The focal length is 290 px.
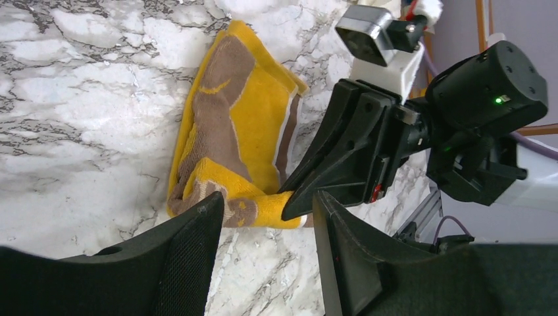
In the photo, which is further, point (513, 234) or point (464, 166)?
point (513, 234)

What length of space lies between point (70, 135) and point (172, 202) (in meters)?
0.08

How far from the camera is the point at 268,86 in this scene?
305 millimetres

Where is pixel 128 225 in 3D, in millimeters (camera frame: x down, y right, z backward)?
(48, -116, -214)

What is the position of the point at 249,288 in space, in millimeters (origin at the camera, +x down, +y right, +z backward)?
(133, -34, -298)

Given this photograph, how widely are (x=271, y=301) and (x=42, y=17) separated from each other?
320 millimetres

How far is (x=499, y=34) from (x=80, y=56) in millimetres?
692

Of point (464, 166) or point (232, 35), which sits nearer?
point (232, 35)

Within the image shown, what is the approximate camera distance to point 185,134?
0.797 feet

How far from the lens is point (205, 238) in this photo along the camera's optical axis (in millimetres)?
110

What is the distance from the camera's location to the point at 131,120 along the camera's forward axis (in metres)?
0.22

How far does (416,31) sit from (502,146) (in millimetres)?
178

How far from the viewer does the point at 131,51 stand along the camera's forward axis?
0.22 m

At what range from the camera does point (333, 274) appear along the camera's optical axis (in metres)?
0.10

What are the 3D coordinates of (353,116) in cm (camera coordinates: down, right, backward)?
(-3.6, 5.8, -23.1)

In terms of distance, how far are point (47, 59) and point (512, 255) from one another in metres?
0.24

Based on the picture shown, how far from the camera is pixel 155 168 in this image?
9.07 inches

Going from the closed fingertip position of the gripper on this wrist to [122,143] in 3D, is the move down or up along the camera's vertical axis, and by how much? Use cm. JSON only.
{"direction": "up", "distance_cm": 3.2}

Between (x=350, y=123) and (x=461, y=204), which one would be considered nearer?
(x=350, y=123)

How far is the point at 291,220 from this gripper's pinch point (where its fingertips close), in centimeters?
10.1

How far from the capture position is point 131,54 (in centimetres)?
21.9

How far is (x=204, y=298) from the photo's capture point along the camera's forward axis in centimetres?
10.9

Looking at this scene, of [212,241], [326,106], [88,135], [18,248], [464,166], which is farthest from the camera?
[326,106]

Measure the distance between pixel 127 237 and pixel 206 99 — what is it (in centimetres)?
12.7

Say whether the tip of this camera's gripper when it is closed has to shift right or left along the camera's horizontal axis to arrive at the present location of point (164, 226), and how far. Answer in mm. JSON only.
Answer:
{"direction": "left", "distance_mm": 32}

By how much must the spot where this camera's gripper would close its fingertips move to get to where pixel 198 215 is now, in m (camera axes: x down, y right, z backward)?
(0.001, -0.023, 0.044)

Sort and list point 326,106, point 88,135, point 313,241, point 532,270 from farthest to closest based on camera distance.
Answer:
point 326,106, point 313,241, point 88,135, point 532,270
